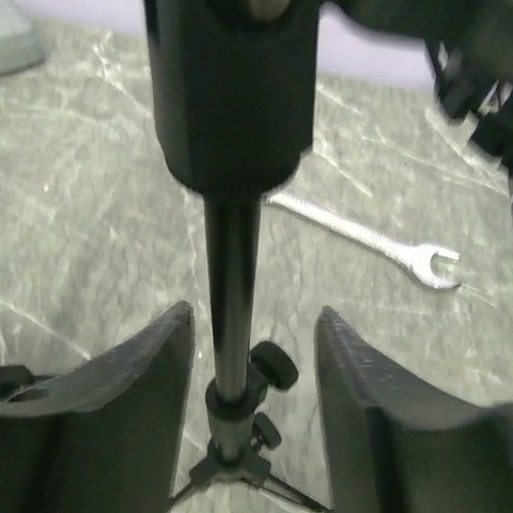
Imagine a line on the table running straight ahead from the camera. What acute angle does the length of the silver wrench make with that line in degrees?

71

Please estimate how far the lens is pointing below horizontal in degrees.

55

